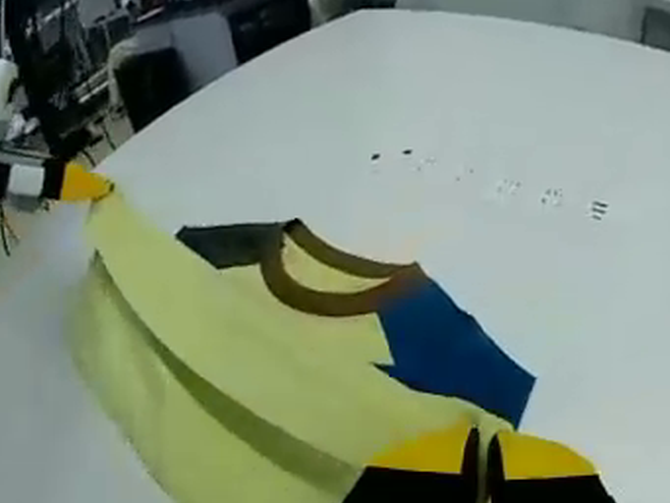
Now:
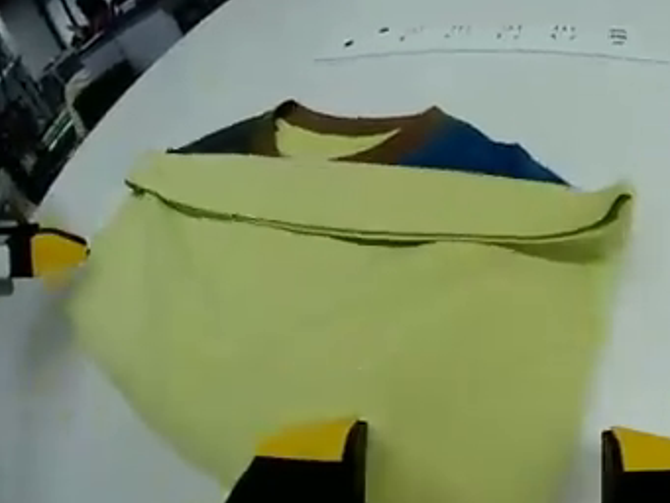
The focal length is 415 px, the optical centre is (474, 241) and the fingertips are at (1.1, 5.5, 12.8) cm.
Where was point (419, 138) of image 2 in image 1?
[395, 294]
